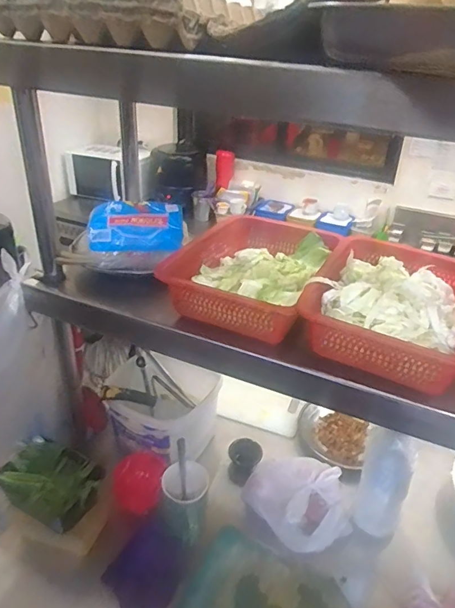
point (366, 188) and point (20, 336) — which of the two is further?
point (366, 188)

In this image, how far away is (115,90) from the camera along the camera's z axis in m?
1.216

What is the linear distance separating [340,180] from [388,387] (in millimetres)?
1767

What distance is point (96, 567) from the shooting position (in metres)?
0.820

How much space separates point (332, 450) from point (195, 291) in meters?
0.605

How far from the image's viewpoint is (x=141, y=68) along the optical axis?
1.256 metres

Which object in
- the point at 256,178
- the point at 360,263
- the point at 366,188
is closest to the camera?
the point at 360,263

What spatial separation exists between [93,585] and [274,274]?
24.18 inches

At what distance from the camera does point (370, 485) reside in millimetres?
808

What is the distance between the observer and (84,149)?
2.526m

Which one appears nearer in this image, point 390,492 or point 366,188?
point 390,492

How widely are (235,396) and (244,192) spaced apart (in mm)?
1395

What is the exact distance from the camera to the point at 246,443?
999 millimetres

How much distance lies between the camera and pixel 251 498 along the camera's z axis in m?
0.870

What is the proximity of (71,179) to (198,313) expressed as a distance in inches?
90.63

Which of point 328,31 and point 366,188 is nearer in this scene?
point 328,31

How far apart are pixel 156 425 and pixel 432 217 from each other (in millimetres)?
1748

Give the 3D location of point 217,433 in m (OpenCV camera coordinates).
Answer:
(-0.022, 0.300, 1.056)

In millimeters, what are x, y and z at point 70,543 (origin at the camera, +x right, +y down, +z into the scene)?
(-281, 429, 842)

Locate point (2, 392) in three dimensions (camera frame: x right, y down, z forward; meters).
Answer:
(-0.424, 0.164, 0.869)

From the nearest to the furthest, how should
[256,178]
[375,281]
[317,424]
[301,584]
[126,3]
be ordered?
1. [126,3]
2. [375,281]
3. [301,584]
4. [317,424]
5. [256,178]

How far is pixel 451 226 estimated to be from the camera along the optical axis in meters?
2.024

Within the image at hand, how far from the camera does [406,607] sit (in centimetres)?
77.0
